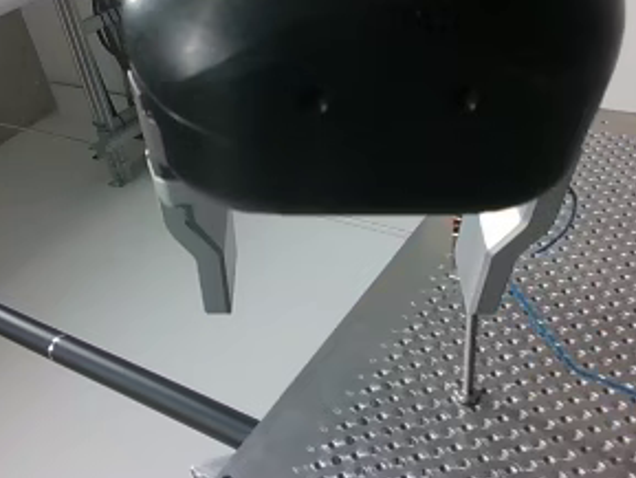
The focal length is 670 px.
z offset the spot at pixel column 331, row 245 from the spot at pixel column 575, row 395: 1319 millimeters
z offset the spot at pixel column 38, row 91 from the pale floor near column 23, row 230: 584 millimeters
z offset the black metal pole near column 75, row 362 from the spot at pixel column 326, row 426: 126 millimeters
z offset the spot at pixel column 251, row 410 from the spot at pixel column 436, row 382: 870 millimeters
